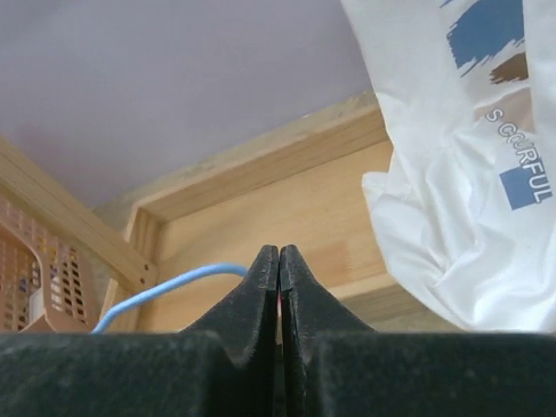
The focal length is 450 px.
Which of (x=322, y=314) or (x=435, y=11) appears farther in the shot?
(x=435, y=11)

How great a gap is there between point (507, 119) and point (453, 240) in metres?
0.12

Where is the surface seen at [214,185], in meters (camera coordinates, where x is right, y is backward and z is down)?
(-0.085, -0.598, -0.030)

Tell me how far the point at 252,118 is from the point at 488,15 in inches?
14.91

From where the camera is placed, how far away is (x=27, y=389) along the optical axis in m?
0.03

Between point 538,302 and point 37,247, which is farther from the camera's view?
point 37,247

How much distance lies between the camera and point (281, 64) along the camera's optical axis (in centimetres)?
60.2

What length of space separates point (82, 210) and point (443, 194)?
0.39 meters

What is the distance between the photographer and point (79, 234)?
494mm

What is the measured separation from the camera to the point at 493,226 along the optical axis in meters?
0.33

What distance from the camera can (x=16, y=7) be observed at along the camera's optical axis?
0.56 metres

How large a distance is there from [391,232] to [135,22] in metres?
0.42

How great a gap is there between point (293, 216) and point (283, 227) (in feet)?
0.06

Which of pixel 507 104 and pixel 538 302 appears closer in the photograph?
pixel 538 302

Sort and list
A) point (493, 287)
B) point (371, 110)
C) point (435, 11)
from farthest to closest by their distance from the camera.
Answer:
point (371, 110) > point (435, 11) > point (493, 287)

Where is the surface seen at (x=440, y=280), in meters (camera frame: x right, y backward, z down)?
(0.118, -0.324, 0.052)

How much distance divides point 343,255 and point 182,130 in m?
0.35

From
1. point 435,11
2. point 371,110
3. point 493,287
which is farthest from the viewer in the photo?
point 371,110

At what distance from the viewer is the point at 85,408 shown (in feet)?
0.10

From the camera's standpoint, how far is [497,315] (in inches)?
11.48

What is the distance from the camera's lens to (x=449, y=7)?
1.205ft

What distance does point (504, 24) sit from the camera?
0.35 m

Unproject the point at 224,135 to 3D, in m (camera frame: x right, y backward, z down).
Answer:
(-0.083, -0.691, -0.112)
